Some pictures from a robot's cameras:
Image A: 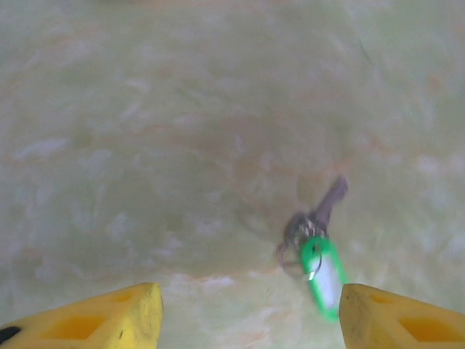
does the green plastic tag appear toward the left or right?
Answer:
right
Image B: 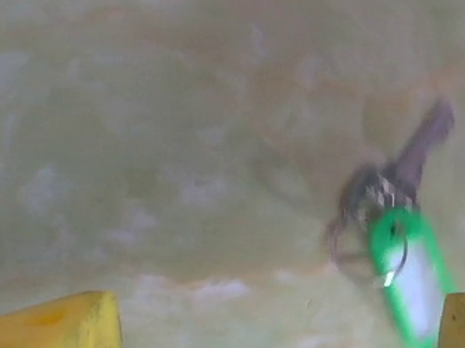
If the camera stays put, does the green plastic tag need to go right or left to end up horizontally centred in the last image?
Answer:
left
